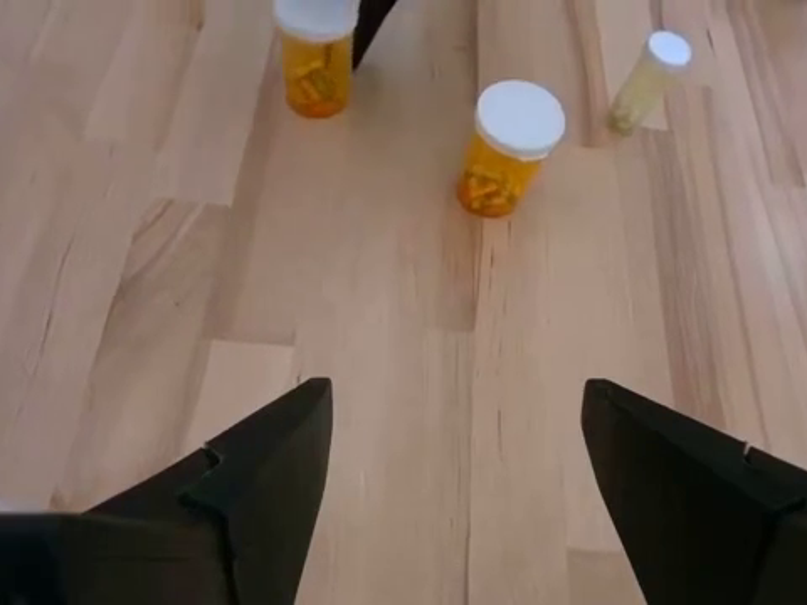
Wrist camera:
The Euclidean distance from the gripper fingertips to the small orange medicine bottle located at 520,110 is 208 millimetres.
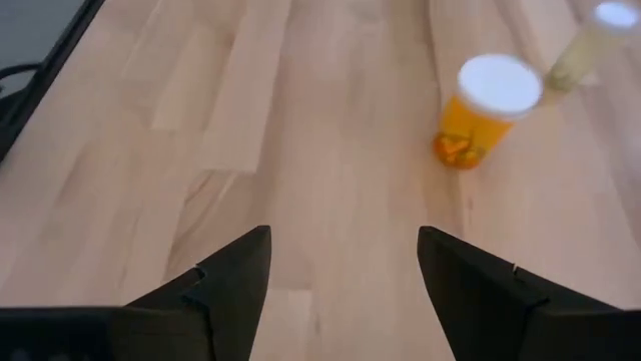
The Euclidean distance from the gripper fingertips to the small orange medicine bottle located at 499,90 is 138 millimetres.
